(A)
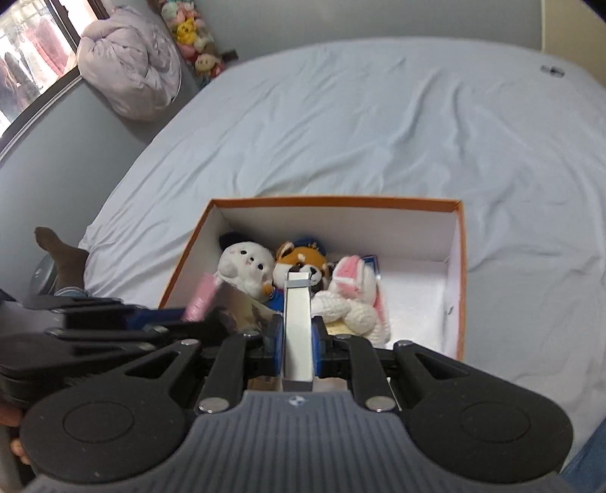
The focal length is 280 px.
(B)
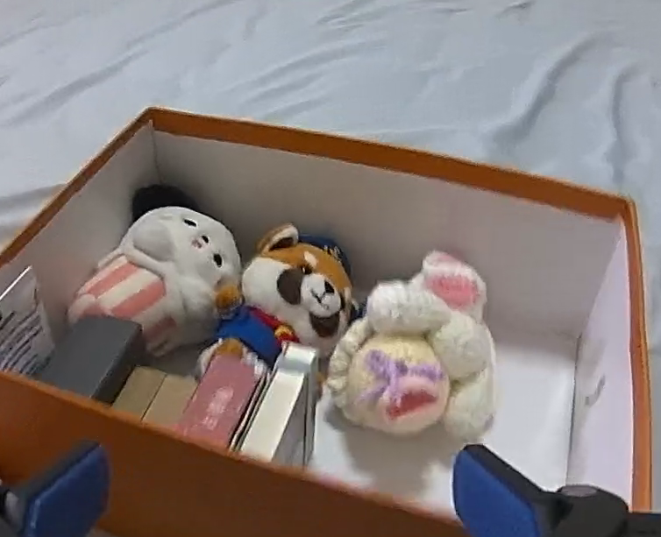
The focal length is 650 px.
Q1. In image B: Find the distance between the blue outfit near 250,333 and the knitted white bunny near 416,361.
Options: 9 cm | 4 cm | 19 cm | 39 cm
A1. 9 cm

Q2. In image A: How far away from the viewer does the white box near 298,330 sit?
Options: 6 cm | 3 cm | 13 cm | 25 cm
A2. 13 cm

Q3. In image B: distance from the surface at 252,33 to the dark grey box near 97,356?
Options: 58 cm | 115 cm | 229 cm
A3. 58 cm

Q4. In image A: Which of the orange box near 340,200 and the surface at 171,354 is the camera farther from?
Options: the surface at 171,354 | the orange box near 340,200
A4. the orange box near 340,200

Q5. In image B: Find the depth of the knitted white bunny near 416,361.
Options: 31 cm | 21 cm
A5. 31 cm

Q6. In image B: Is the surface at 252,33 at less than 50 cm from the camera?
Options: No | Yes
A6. No

